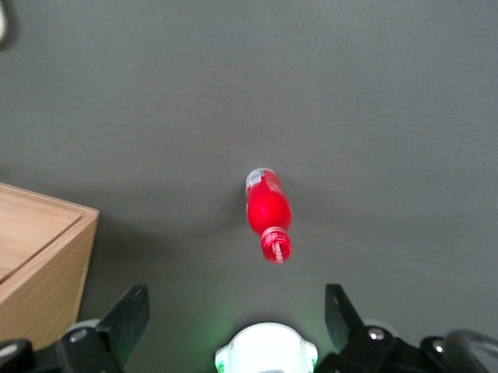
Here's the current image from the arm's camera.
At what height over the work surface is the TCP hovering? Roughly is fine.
287mm

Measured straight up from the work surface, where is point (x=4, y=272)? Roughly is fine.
157mm

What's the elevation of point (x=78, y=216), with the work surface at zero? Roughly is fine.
25mm

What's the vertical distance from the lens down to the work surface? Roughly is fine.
417mm

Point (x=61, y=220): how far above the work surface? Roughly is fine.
48mm

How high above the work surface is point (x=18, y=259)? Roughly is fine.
136mm

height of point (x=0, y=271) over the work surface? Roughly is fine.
156mm

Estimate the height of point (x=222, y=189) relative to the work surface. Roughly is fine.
0mm

